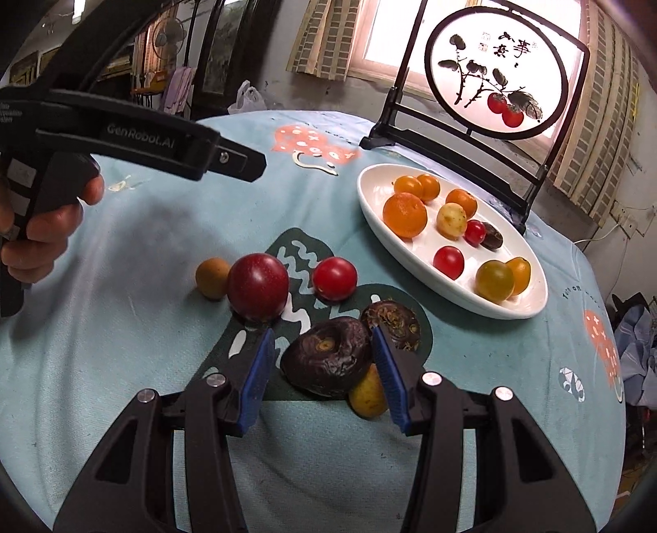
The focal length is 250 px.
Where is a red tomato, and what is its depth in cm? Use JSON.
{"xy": [335, 279], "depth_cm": 16.3}
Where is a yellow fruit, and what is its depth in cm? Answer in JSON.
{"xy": [367, 395], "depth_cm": 11.2}
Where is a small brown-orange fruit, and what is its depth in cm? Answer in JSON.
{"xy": [212, 278], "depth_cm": 14.5}
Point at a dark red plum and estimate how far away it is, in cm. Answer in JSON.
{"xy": [258, 284], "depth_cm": 13.2}
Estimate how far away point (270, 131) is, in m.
0.382
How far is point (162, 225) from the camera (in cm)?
18.9
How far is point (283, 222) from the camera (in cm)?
22.4
